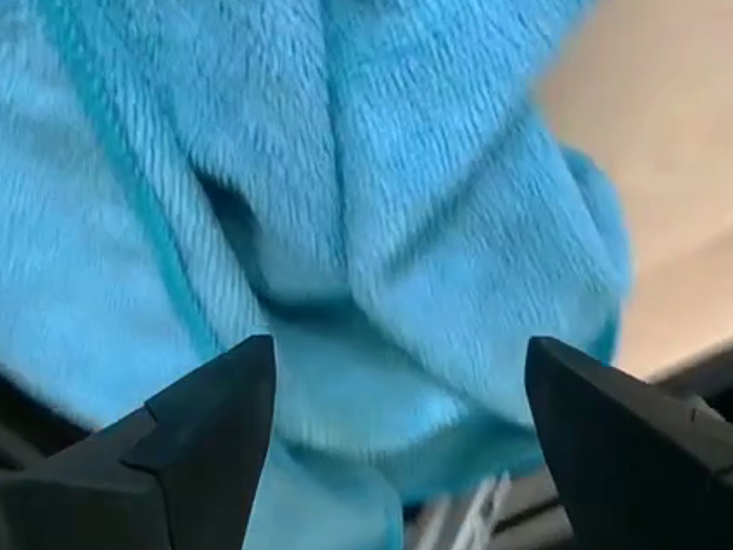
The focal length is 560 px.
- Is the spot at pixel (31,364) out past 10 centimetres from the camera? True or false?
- True.
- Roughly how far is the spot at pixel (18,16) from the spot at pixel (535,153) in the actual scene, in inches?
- 4.5 inches.
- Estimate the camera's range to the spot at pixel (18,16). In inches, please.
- 4.4 inches.
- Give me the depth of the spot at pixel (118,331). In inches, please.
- 5.9 inches.
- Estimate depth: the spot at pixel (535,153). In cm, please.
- 13.3 centimetres.
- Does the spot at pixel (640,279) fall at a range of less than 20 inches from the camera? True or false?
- True.
